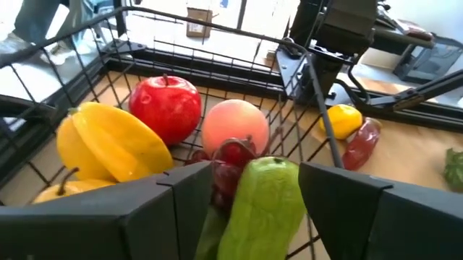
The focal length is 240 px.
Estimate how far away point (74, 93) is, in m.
0.312
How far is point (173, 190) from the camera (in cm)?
6.2
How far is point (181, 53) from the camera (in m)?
0.466
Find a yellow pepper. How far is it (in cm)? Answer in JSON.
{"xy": [344, 115], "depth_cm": 33.9}
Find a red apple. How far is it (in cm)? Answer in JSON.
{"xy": [164, 101], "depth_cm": 25.2}
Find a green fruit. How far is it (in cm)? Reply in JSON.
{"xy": [269, 209], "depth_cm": 13.4}
